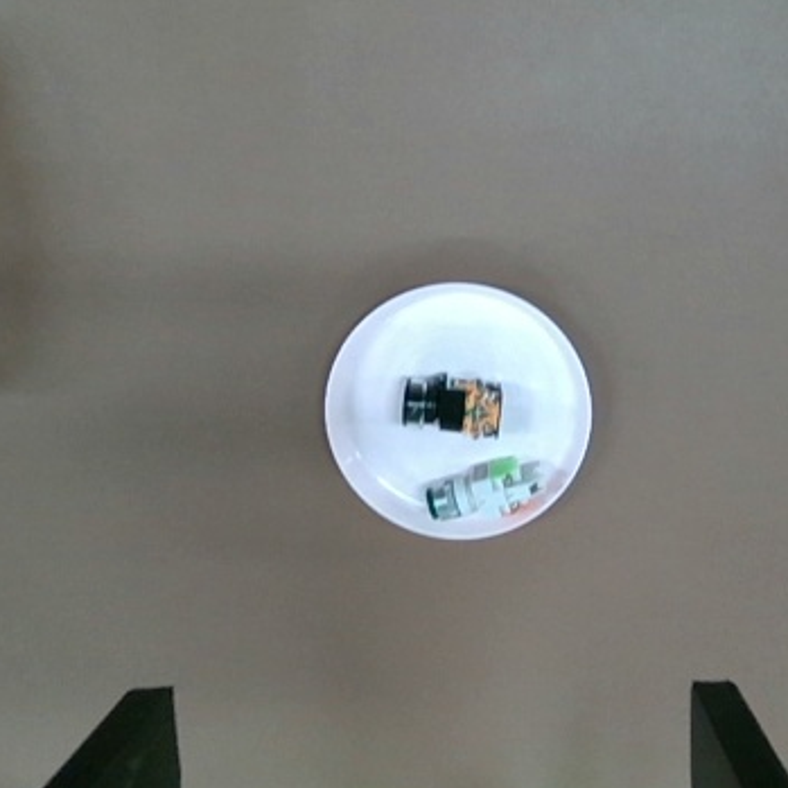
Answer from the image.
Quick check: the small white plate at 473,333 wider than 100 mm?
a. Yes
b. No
a

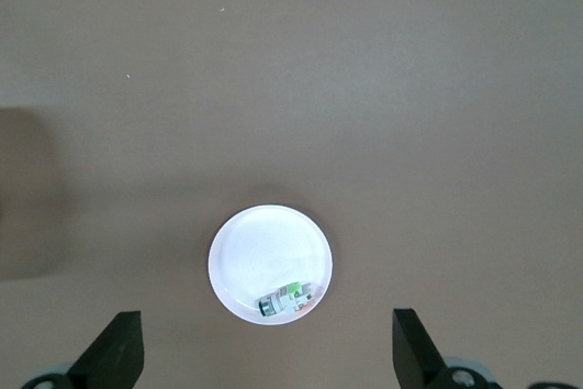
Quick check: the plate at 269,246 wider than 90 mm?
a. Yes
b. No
a

